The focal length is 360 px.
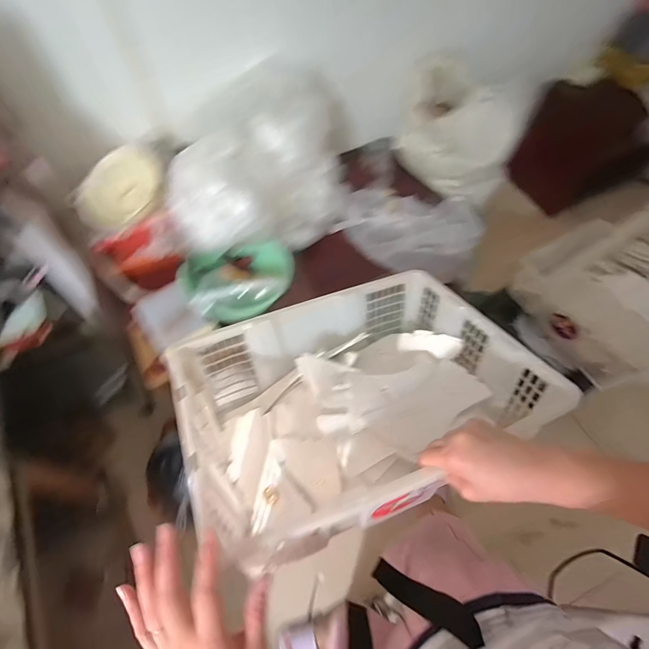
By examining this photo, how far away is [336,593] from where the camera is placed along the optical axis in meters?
1.208

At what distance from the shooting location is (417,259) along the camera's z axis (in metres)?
1.284

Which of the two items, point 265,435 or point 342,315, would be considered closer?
point 265,435

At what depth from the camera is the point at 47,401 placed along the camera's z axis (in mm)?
1086

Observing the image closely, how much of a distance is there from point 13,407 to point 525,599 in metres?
1.242

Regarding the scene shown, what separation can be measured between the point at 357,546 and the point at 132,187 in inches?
55.63

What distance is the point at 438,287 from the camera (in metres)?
0.654

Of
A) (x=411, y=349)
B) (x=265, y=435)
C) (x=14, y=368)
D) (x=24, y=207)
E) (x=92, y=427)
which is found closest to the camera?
(x=265, y=435)

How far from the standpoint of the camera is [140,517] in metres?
1.309

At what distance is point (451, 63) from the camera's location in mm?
1302

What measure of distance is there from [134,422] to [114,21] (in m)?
1.261

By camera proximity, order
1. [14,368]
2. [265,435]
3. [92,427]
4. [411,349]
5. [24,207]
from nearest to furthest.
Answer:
[265,435] < [411,349] < [24,207] < [14,368] < [92,427]

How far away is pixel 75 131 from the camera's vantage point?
3.009ft

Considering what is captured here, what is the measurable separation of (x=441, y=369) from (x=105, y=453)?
4.234ft

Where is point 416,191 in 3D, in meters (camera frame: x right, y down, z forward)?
(0.351, -0.509, 1.448)

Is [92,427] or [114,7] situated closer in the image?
[114,7]

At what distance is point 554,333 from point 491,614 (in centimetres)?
105.9

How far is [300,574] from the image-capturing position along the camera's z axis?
1.224 m

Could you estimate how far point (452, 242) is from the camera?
1.248 meters

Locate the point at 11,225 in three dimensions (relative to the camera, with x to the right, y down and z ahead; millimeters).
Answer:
(-725, -228, 803)

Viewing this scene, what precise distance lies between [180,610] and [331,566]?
1.185 m

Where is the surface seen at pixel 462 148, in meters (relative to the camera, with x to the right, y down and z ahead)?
(0.479, -0.614, 1.330)

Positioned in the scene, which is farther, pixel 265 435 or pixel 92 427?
pixel 92 427
